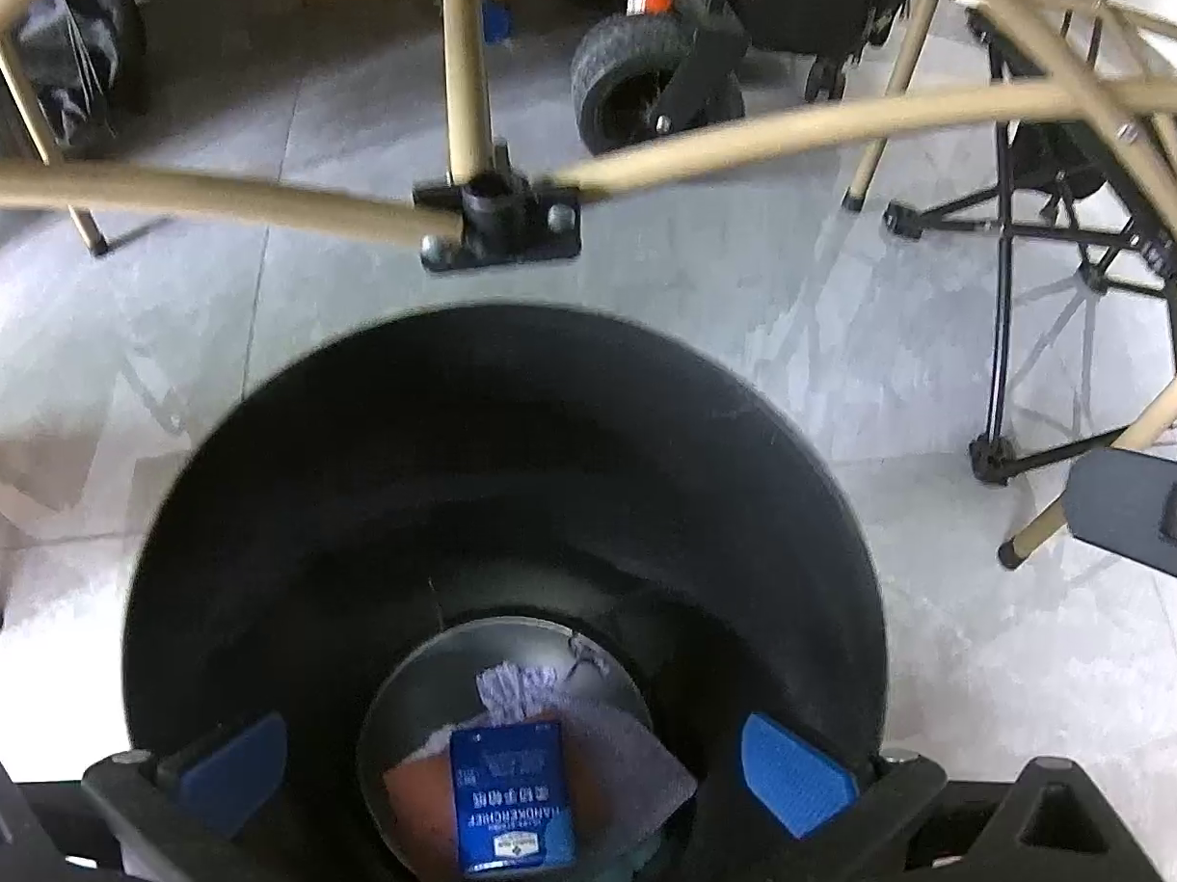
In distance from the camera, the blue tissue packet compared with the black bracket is farther.
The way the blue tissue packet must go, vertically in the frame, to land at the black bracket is up.
